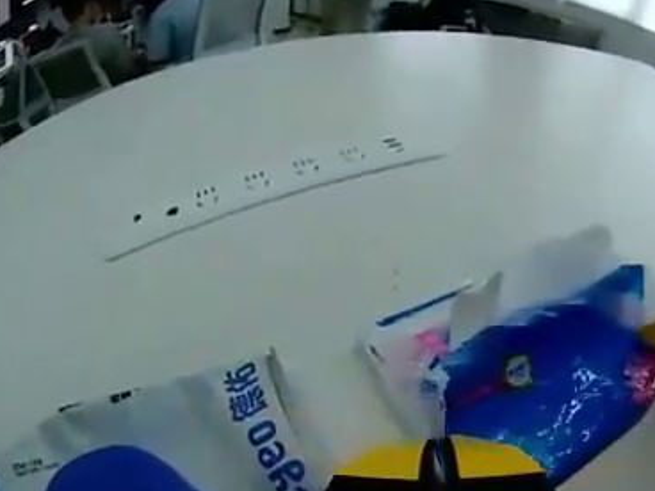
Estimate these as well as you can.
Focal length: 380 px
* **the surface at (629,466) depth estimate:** 11.0 cm
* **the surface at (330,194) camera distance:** 28.0 cm
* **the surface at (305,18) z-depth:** 448.0 cm
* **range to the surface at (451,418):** 12.9 cm
